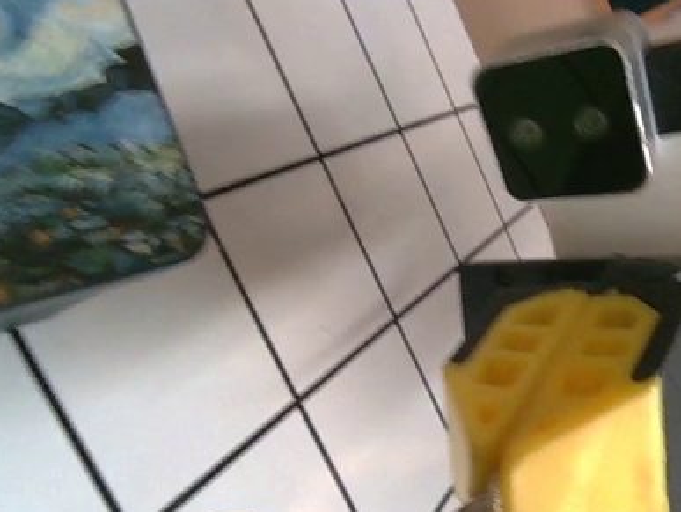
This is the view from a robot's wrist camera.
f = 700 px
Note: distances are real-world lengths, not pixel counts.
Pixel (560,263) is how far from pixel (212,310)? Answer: 0.154m
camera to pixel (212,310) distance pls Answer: 0.295m
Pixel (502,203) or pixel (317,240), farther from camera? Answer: pixel (502,203)
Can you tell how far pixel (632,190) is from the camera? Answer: 0.177m
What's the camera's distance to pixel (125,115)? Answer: 0.195m
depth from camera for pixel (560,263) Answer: 0.196m
